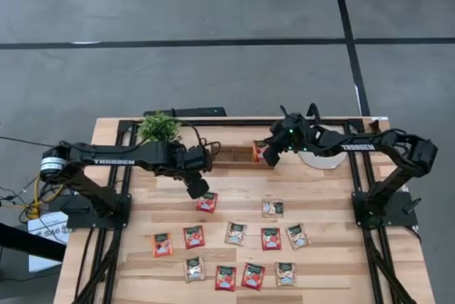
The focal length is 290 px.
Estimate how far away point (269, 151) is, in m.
0.942
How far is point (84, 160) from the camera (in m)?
0.652
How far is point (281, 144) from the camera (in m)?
0.961
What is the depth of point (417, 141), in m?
0.705
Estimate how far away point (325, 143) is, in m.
0.824
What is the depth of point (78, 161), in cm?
64.3
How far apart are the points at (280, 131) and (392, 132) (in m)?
0.330
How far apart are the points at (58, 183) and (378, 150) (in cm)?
78.6
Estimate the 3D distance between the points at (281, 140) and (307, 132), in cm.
10.8
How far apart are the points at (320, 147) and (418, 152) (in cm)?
24.6
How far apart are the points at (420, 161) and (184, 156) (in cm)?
57.1
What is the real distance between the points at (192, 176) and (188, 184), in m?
0.031
